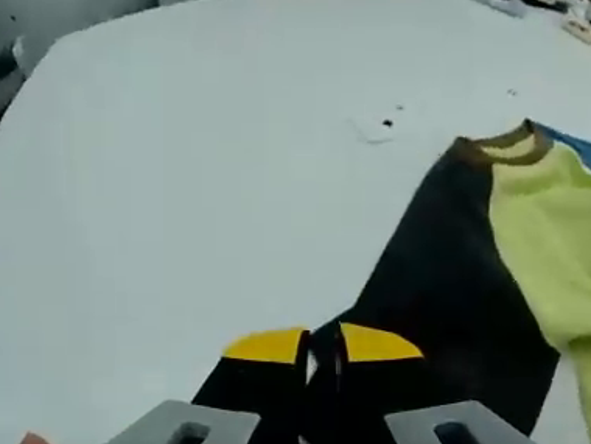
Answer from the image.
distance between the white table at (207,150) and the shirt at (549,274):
29 cm.
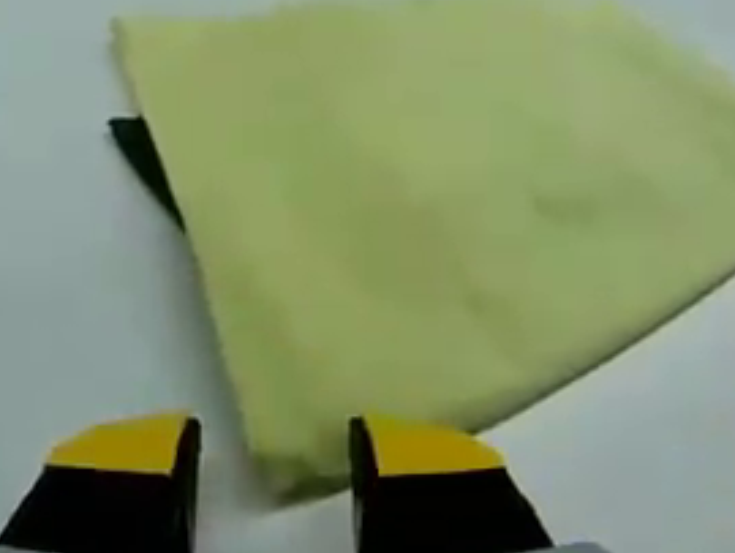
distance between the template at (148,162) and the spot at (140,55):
7 cm.
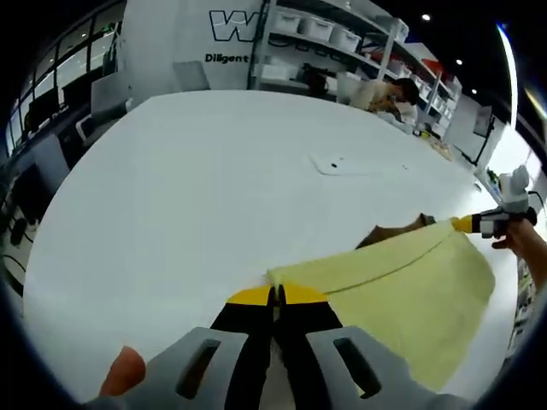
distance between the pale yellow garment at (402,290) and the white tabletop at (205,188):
22 cm.
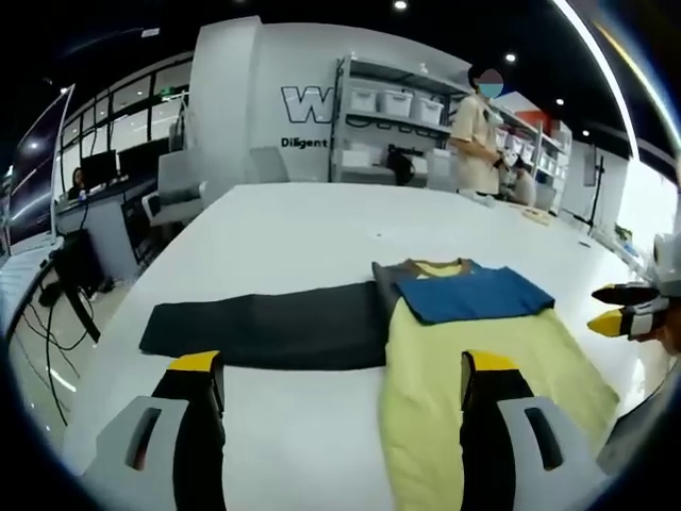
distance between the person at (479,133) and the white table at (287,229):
131 cm.
